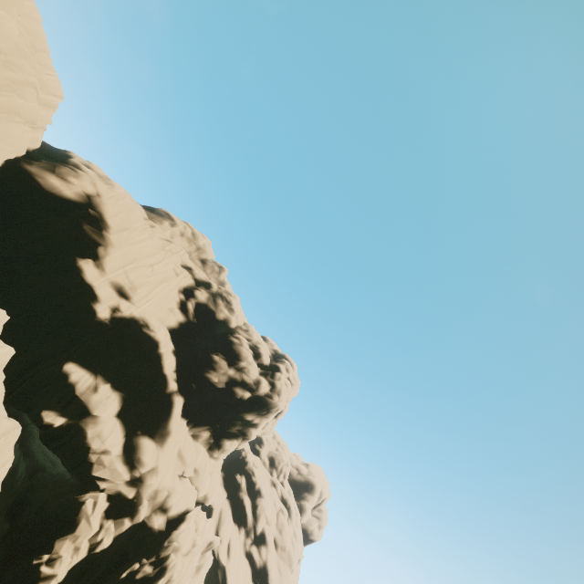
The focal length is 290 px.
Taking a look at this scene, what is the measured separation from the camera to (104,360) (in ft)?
80.9

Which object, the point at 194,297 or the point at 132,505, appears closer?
the point at 132,505

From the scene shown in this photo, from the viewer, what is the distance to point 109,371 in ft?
79.8

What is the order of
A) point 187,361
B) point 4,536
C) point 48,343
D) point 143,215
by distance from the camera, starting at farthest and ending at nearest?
point 143,215 > point 187,361 > point 48,343 > point 4,536

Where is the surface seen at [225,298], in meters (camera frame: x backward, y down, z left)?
(-40.69, 0.95, 9.22)

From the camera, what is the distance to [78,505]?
18281 mm

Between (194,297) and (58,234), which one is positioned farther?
(194,297)

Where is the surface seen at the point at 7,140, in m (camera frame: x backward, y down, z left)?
(-19.84, -10.26, 19.32)

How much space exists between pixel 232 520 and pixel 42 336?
36179 mm

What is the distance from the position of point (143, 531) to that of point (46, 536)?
20.3ft

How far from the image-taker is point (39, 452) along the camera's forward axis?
22.1 m

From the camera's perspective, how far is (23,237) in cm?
2231

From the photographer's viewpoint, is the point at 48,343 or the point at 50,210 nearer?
the point at 48,343

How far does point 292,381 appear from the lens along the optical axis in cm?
4025

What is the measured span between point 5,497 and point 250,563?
117ft

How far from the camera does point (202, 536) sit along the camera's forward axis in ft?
78.7

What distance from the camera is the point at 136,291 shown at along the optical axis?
27859mm

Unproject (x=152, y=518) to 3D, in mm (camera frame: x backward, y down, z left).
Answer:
(-21359, 16587, 10179)

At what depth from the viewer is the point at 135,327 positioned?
26938 millimetres

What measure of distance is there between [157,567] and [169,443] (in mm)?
7732

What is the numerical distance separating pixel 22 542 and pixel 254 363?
21833 mm

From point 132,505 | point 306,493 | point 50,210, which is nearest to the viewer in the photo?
point 132,505

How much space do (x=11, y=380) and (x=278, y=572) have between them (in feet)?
144
